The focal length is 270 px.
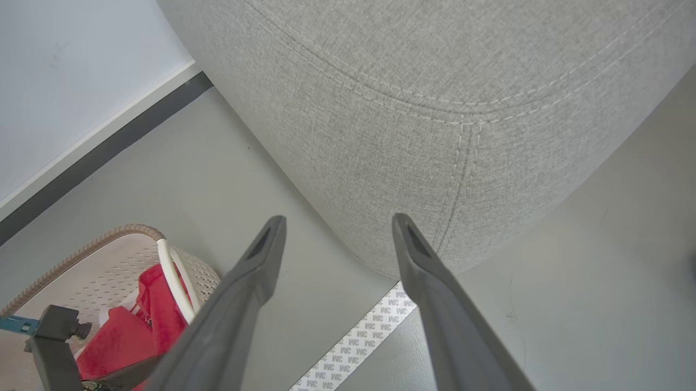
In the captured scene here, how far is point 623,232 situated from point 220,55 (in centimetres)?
54.8

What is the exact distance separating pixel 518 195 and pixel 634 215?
1.290ft

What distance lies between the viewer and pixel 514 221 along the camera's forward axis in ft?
0.547

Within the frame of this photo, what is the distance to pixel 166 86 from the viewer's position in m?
0.551

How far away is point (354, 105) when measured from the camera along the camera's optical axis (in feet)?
0.464

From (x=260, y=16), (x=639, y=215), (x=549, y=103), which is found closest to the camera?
(x=549, y=103)

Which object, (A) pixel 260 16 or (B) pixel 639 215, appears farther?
(B) pixel 639 215

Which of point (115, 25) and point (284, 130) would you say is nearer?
point (284, 130)

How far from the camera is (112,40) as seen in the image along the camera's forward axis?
452mm

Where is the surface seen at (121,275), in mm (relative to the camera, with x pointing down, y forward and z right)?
(91, 392, -345)

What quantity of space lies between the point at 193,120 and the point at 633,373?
0.855 metres

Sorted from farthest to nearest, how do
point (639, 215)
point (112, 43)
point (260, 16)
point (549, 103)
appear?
point (112, 43) > point (639, 215) > point (260, 16) > point (549, 103)

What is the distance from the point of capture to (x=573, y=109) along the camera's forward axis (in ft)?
0.398

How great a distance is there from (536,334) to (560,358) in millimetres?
38

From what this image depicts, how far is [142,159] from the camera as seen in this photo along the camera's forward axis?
0.567 metres

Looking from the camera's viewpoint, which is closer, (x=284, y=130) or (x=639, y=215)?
(x=284, y=130)

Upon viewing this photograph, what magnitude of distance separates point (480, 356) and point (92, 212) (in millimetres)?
747

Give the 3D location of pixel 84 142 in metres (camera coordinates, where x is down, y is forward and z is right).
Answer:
(-0.153, 0.521, -0.543)

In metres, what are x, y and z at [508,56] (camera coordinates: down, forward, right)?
(-0.070, 0.113, 0.070)

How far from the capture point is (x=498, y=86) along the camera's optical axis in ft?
0.380

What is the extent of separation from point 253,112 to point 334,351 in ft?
1.103

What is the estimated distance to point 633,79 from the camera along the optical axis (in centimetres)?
12.4

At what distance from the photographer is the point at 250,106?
22.3 centimetres
